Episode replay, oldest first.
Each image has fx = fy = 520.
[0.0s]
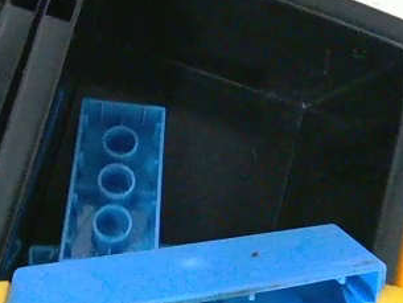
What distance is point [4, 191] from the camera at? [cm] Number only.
12.8

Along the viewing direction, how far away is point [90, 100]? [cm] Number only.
19.2

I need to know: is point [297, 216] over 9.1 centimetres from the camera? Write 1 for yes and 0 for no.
1

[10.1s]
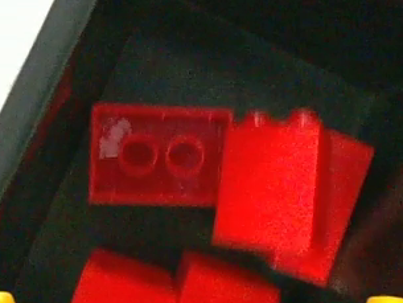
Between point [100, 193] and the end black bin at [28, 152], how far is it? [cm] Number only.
5.4

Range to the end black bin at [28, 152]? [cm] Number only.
12.2

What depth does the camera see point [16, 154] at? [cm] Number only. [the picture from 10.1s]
11.9

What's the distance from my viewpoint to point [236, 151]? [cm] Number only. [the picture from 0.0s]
22.6

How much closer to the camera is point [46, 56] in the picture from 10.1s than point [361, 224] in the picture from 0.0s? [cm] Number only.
4.4

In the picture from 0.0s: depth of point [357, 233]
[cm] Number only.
16.4

